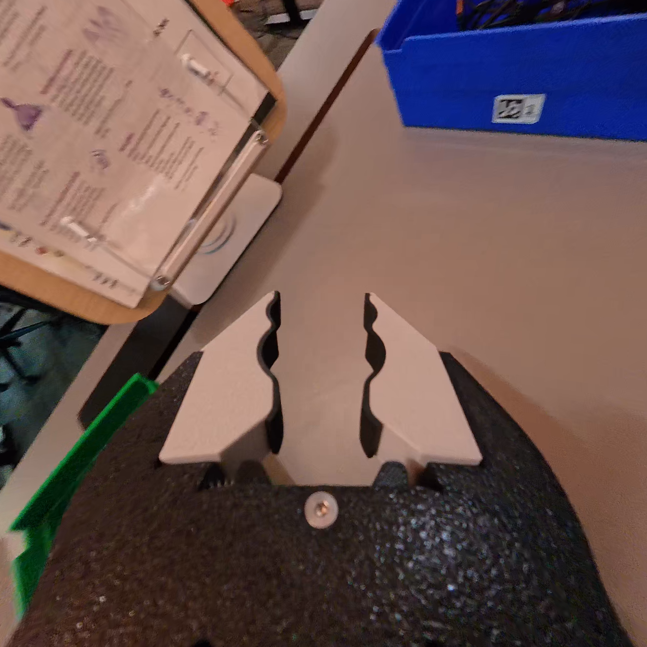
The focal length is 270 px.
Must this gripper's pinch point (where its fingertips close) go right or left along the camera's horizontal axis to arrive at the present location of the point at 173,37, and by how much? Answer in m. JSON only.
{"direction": "left", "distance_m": 0.142}

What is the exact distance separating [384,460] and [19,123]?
373mm

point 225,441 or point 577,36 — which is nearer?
point 225,441

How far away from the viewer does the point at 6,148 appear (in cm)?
22.8

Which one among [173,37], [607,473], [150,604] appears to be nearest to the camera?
[150,604]

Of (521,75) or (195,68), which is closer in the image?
(521,75)

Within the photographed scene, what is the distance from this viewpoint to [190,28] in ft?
0.859

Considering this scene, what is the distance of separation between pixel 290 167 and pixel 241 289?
210 mm

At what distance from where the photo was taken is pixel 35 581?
261 mm

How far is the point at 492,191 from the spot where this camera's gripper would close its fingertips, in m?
0.260

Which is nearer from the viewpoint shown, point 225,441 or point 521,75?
point 225,441

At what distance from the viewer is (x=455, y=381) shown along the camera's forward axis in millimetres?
83

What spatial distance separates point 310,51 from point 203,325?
52.8 cm

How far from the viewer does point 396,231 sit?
322 millimetres

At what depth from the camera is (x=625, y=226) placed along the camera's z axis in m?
0.236

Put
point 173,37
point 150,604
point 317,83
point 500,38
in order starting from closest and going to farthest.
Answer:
point 150,604, point 500,38, point 173,37, point 317,83

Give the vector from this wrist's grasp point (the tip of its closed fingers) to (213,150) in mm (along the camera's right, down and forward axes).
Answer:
(-119, -172, 139)

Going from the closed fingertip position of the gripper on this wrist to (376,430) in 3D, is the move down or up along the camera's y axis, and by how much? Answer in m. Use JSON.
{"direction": "down", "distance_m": 0.042}

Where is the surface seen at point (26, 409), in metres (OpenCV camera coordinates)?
(-1.991, 0.579, 1.818)

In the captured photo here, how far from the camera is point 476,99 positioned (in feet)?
0.928

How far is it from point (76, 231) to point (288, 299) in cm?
21.8

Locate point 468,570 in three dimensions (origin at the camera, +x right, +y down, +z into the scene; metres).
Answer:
(0.023, 0.039, 0.043)

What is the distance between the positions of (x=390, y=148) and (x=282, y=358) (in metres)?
0.309

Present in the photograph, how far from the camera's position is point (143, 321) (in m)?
0.455

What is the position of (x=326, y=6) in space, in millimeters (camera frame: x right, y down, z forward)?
(5, -599, 513)

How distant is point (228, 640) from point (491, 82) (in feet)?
1.294

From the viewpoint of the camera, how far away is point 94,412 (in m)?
0.437
